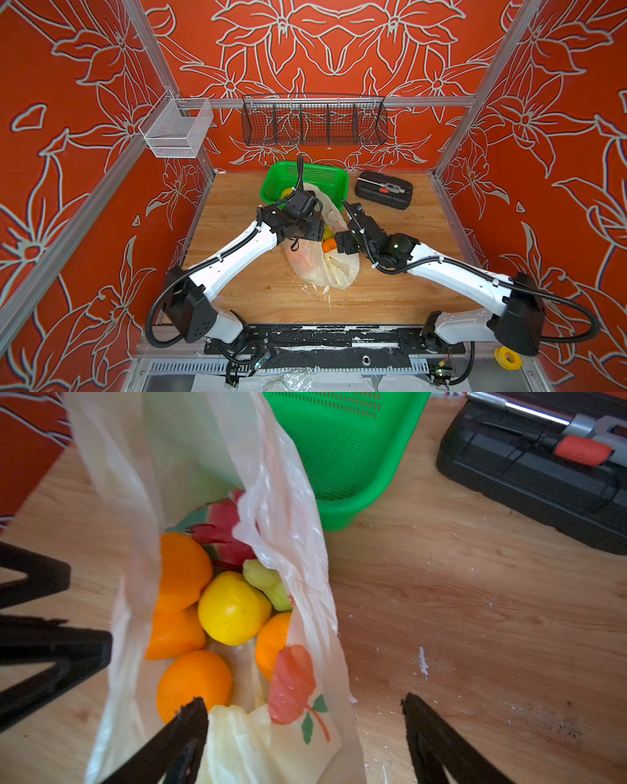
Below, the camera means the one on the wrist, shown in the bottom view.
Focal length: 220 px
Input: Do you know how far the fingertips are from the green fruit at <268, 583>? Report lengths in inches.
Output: Roughly 5.8 inches.
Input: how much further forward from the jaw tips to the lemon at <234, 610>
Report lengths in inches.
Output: Roughly 4.9 inches.
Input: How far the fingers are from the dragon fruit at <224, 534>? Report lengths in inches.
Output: Roughly 7.9 inches.
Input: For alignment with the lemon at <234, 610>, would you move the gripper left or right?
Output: Left.
